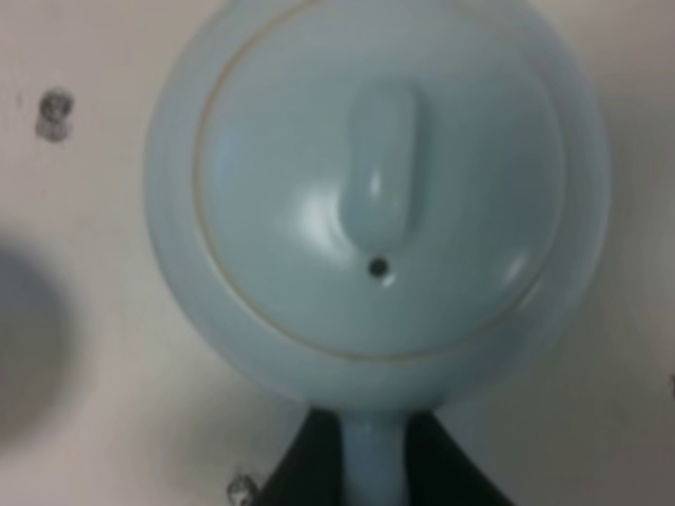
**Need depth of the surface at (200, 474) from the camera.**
6.3 inches

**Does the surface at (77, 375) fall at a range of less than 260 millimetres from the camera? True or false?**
true

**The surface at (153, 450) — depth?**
6.3 inches

